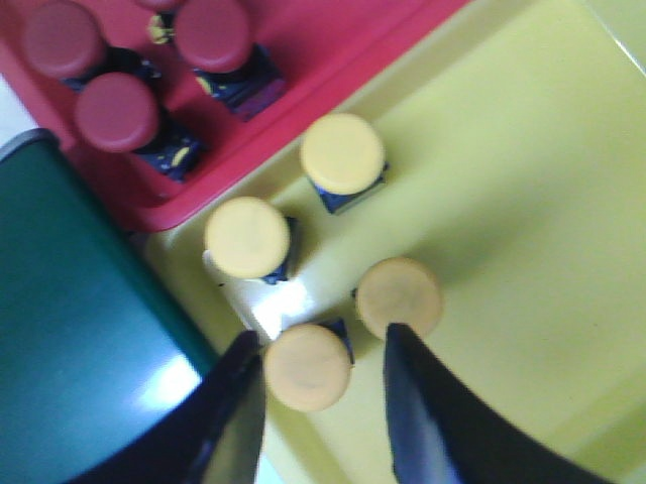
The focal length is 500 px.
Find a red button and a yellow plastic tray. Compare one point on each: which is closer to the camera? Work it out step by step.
Red button: at (117, 110), depth: about 22.8 cm
Yellow plastic tray: at (510, 118), depth: about 29.6 cm
Comparison: 22.8 < 29.6
Closer: red button
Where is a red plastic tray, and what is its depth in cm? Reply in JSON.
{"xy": [328, 45], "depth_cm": 30.6}
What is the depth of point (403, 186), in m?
0.298
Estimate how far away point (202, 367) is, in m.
0.229
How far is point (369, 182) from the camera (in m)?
0.225
